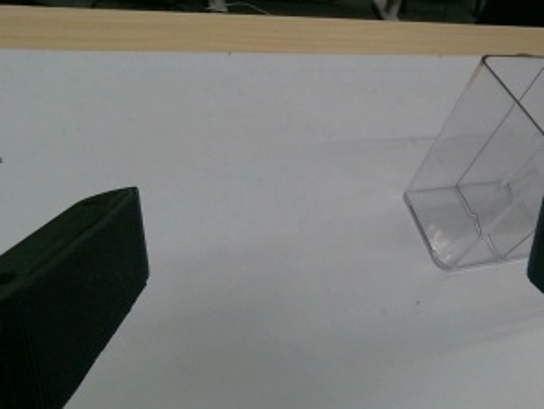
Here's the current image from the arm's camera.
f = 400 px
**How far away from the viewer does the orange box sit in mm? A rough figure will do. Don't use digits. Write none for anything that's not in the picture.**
none

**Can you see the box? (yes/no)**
yes

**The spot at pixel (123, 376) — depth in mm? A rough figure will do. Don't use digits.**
one hundred seventy-six millimetres

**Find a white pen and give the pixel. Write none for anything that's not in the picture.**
none

